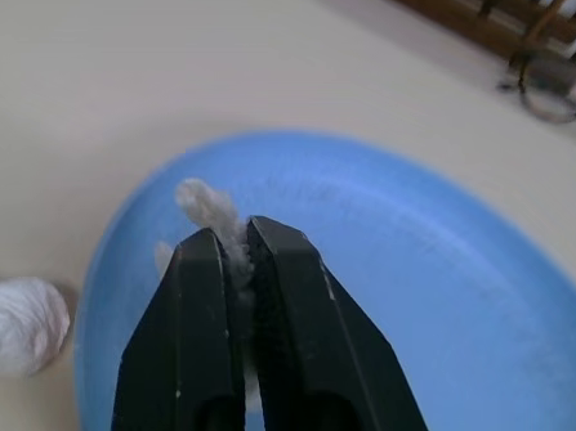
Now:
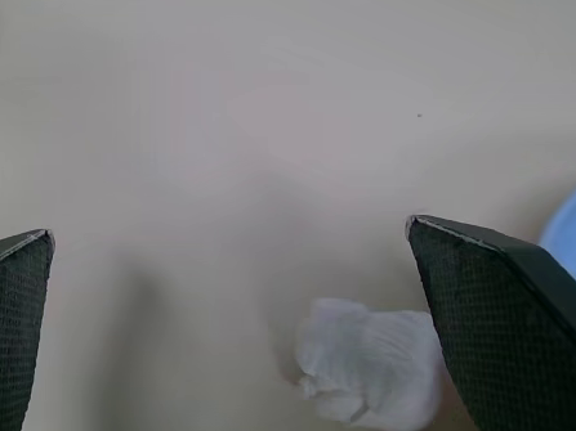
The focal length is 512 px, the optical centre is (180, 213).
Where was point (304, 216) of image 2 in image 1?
out of view
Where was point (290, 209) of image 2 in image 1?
out of view
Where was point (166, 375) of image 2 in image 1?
out of view
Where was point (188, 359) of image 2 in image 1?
out of view
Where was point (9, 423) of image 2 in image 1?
on the gripper
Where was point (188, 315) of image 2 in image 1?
out of view
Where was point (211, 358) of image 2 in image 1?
out of view
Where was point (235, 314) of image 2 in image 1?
out of view
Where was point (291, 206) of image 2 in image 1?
out of view
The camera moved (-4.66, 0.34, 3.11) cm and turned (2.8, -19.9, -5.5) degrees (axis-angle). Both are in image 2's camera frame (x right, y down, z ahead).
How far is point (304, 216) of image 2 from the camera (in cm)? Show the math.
Match in image 1: out of view, so can't triangulate
Depth by eye ≈ 16.1 cm
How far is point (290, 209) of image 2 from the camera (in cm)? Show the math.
Match in image 1: out of view, so can't triangulate
Depth by eye ≈ 16.3 cm
